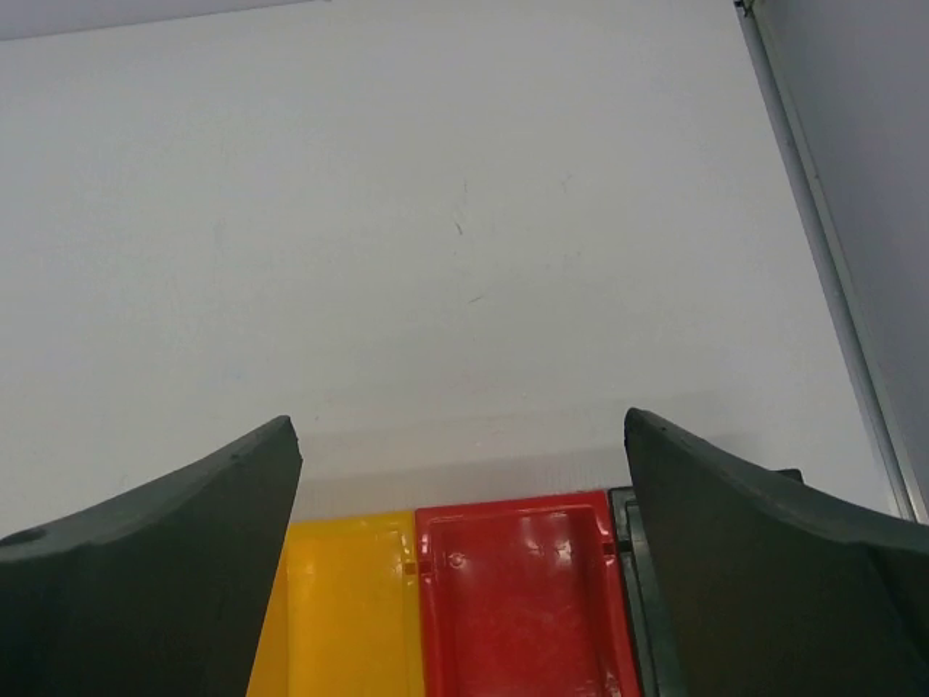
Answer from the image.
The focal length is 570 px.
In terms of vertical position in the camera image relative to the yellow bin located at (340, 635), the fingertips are further up.
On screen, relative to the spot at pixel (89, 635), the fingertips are higher.
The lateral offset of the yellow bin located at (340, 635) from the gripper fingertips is 8.9 centimeters to the left.
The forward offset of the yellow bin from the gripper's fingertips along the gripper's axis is 2.0 centimeters.
